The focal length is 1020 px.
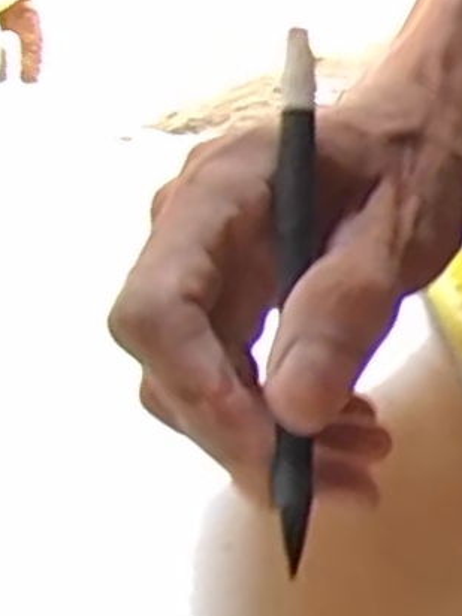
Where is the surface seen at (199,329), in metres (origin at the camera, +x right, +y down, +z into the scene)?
(-0.007, 0.005, 0.232)

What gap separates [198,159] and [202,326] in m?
0.045

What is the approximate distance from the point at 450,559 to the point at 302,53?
0.160 metres

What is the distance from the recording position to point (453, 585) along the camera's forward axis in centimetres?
30.3

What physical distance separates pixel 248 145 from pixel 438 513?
0.138 meters

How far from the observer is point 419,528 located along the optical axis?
31.6 cm

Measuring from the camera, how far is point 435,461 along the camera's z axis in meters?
0.329

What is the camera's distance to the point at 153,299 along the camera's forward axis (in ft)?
0.750

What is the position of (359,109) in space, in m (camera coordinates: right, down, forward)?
(0.036, -0.055, 0.278)

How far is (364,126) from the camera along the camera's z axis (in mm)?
273

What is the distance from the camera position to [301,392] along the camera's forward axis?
0.221 m

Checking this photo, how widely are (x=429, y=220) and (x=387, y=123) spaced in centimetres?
3.3

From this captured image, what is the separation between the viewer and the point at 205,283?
0.782 ft

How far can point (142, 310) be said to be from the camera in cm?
22.8

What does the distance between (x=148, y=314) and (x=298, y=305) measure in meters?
0.034

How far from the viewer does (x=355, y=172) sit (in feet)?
0.857

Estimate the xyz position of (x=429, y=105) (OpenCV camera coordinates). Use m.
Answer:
(0.059, -0.060, 0.295)
